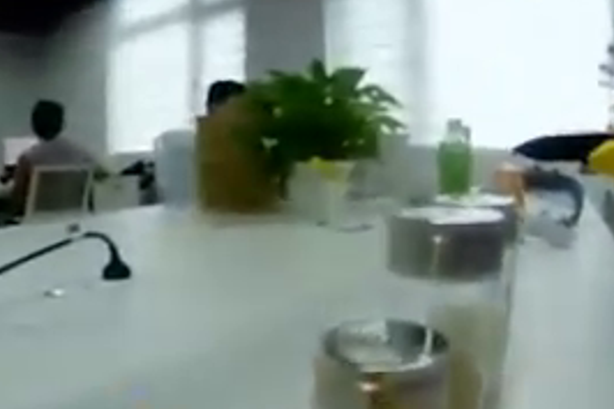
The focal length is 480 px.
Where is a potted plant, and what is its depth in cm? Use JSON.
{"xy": [319, 121], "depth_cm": 105.8}
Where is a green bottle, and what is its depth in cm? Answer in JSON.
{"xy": [453, 155], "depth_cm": 85.7}
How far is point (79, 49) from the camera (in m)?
4.584
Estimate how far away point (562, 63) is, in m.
2.141
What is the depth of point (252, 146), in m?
1.147
